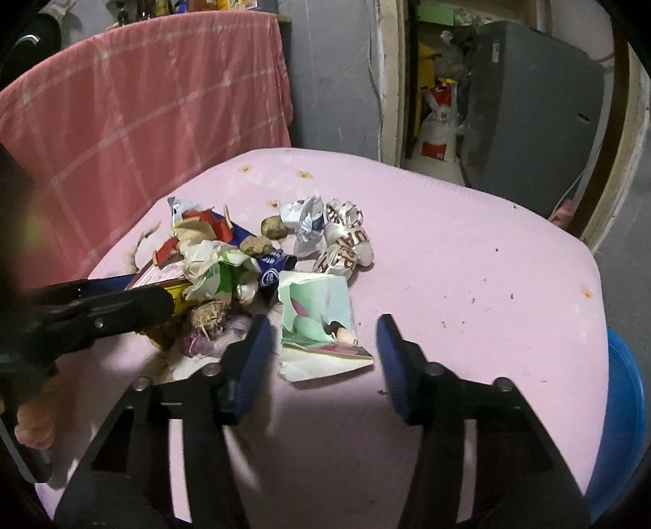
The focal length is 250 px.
Depth reading at the surface at (221,155)?

~37.0 cm.

Need the farther of the surface at (107,249) and the surface at (247,327) from the camera.

The surface at (107,249).

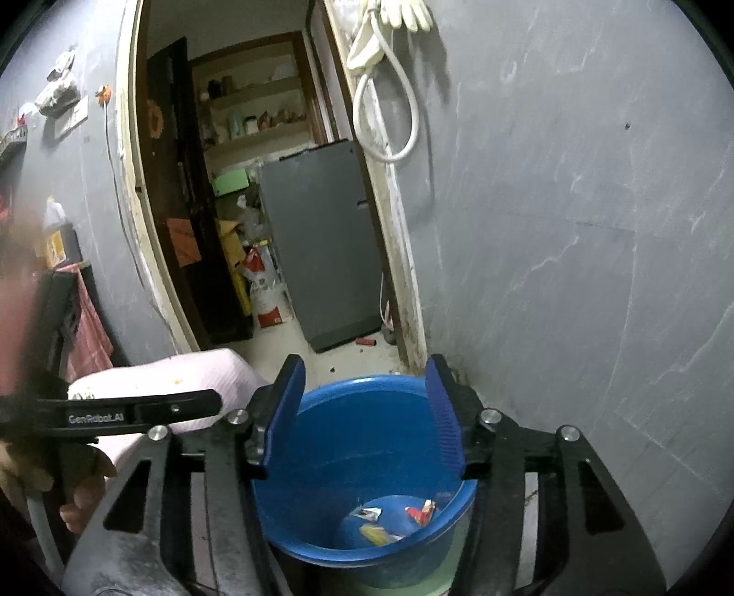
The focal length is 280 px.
Depth reading at the surface at (306,146)?

~180.2 cm.

Need the farther of the surface at (584,179) and the surface at (520,275) from the camera.

The surface at (520,275).

